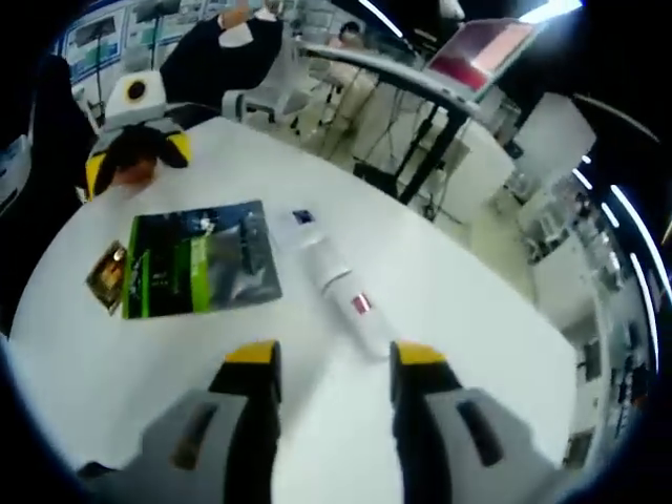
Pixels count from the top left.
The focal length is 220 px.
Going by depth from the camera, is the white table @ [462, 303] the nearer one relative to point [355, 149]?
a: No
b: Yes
b
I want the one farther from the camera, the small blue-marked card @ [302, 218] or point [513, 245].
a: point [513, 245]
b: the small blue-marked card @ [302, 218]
a
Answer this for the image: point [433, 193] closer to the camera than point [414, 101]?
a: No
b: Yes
a
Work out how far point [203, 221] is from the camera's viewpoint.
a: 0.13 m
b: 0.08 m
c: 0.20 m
c
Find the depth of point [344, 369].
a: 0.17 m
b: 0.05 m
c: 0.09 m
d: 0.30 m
a
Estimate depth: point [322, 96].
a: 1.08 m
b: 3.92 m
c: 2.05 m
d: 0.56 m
c
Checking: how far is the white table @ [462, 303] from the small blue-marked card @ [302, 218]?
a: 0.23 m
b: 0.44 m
a
